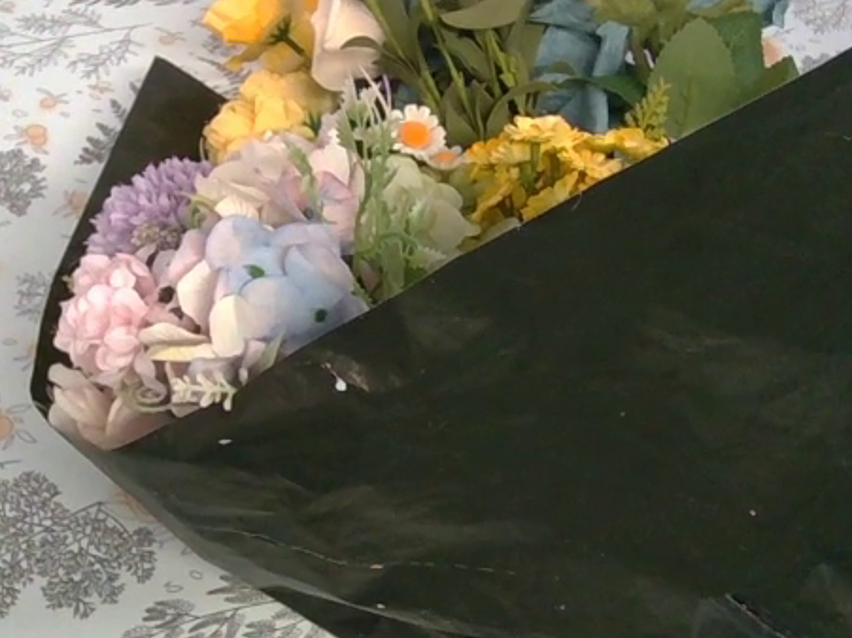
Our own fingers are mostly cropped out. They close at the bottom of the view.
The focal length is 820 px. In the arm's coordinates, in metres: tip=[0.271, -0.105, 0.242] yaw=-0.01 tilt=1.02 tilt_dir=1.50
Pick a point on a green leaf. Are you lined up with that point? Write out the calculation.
Green leaf: pixel (488, 14)
Spot straight below the gripper: below the picture
Gap right in the picture ≈ 0.075 m
Gap up in the picture ≈ 0.264 m
Picture right, in the arm's axes = (cos(yaw), sin(yaw)) = (cos(-0.01), sin(-0.01)) = (1.000, -0.010)
Picture up, in the arm's axes = (-sin(yaw), cos(yaw)) = (0.010, 1.000)
Move = gap right * picture right + gap up * picture up = 0.075 * (1.000, -0.010) + 0.264 * (0.010, 1.000) = (0.078, 0.263) m
Goal = tip + move = (0.271, -0.105) + (0.078, 0.263) = (0.349, 0.158) m
Length of the move = sqrt(0.078^2 + 0.263^2) = 0.274 m
Lined up (within 0.02 m)? 0.274 >= 0.02, so no
